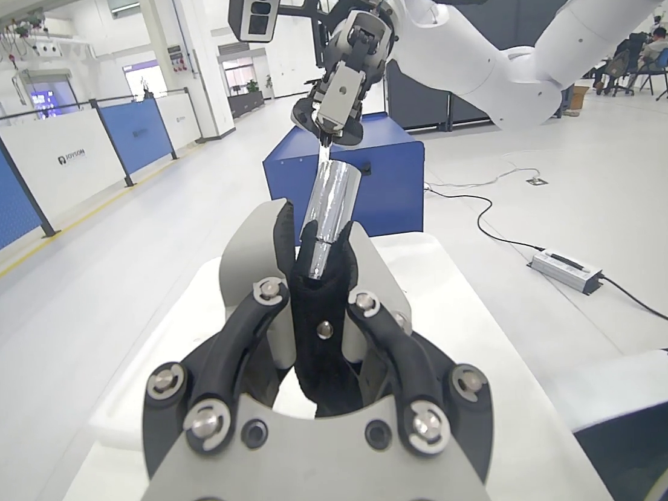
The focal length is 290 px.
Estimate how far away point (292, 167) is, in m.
0.738
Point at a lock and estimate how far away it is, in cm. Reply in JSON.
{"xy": [330, 209], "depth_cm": 12.5}
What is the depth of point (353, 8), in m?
0.259
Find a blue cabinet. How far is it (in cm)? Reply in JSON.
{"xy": [385, 179], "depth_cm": 72.9}
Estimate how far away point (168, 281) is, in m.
1.795
